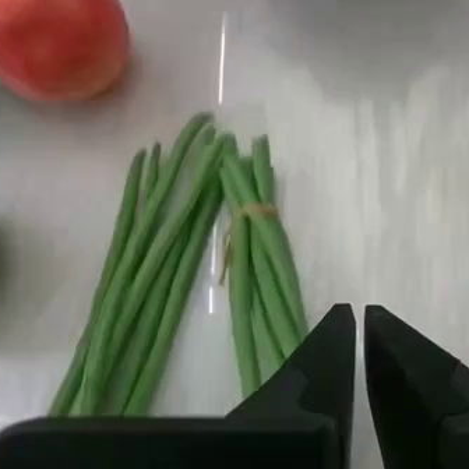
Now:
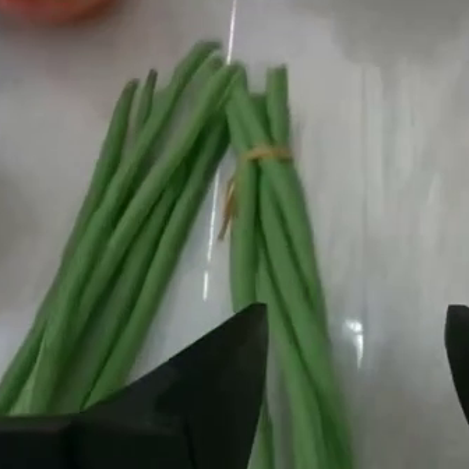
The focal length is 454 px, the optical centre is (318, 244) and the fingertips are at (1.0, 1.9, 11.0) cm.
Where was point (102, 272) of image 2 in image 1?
[126, 317]
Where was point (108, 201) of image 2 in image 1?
[126, 260]
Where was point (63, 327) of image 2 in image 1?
[100, 360]
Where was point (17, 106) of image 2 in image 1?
[46, 174]
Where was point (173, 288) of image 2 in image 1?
[183, 326]
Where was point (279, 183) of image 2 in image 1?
[267, 235]
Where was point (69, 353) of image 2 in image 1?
[104, 383]
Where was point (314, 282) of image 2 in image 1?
[299, 316]
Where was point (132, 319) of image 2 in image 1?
[152, 353]
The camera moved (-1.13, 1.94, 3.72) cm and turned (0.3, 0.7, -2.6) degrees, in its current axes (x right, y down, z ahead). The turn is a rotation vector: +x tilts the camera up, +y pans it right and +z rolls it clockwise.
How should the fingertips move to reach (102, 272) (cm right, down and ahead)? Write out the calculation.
In image 1: (126, 317)
Lens distortion: small
Corrected for the turn = (126, 317) rotated by (-0.3, -0.7, 2.6) degrees = (116, 311)
Shift in y = 311 − 272 = 39 px
Pixels from centre = 311 − 244 = 67 px
Depth = (focal length × move down − pixels from centre × move ahead) ÷ shift = (454 × 1.94 − 67 × 3.72) ÷ 39 = (880.76 − 249.24) ÷ 39 = 631.52 ÷ 39 = 16.2 cm
Right of the camera = (x − centre x) × depth ÷ focal length = (102 − 318) × 16.2 ÷ 454 = -7.7 cm
Down from the camera = (y − centre y) × depth ÷ focal length = (272 − 244) × 16.2 ÷ 454 = 1.0 cm
Offset = (right, down, depth) − fingertips = (-7.7, 1.0, 16.2) − (1.0, 1.9, 11.0) = (-8.7, -0.9, 5.2) cm
Between the fingers? no
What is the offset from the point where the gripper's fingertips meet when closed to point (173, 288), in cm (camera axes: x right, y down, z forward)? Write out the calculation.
In image 1: (183, 326)
Lens distortion: small
Corrected for the turn = (183, 326) rotated by (-0.3, -0.7, 2.6) degrees = (173, 322)
Shift in y = 322 − 288 = 34 px
Pixels from centre = 322 − 244 = 78 px
Depth = (focal length × move down − pixels from centre × move ahead) ÷ shift = (454 × 1.94 − 78 × 3.72) ÷ 34 = (880.76 − 290.16) ÷ 34 = 590.6 ÷ 34 = 17.4 cm
Right of the camera = (x − centre x) × depth ÷ focal length = (173 − 318) × 17.4 ÷ 454 = -5.6 cm
Down from the camera = (y − centre y) × depth ÷ focal length = (288 − 244) × 17.4 ÷ 454 = 1.7 cm
Offset = (right, down, depth) − fingertips = (-5.6, 1.7, 17.4) − (1.0, 1.9, 11.0) = (-6.6, -0.2, 6.4) cm
Between the fingers? no
